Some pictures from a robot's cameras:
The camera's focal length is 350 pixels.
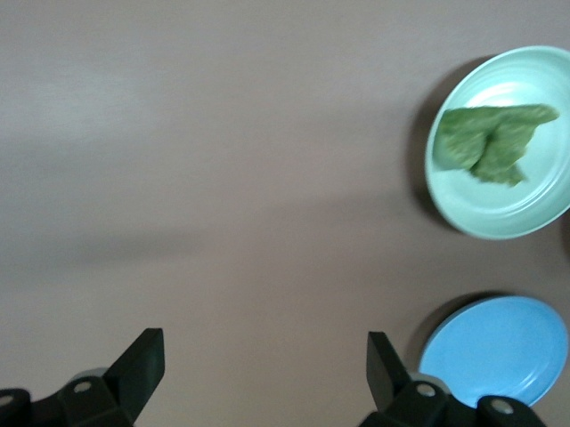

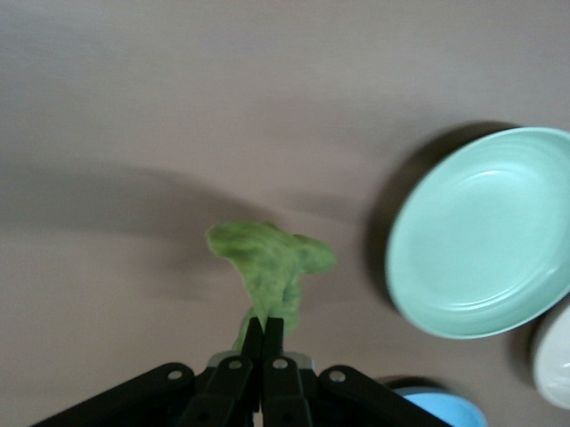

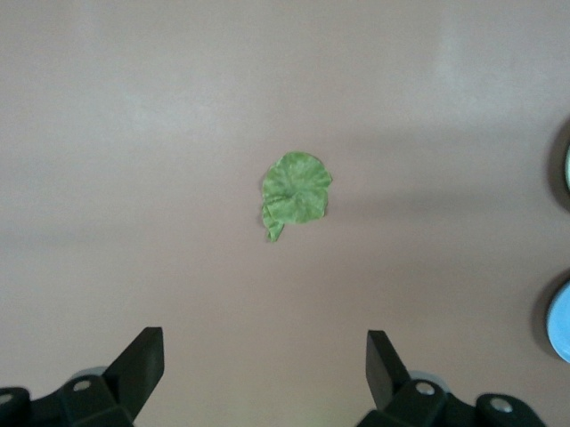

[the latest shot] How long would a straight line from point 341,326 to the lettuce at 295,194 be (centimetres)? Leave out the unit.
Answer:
25.1
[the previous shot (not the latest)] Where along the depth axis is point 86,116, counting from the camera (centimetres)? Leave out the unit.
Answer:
23.7
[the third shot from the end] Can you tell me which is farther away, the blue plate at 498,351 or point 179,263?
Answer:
blue plate at 498,351
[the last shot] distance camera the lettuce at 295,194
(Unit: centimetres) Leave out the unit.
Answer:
54.3
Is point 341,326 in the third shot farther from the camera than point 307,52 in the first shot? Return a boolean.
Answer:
true
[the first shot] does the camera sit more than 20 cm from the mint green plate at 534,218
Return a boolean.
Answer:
true
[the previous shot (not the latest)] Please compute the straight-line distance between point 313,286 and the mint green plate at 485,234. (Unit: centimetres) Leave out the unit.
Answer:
16.3
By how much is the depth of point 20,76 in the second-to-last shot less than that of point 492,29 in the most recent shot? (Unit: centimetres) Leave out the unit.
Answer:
26.5
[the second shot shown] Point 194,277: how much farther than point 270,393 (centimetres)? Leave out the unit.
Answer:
19.7
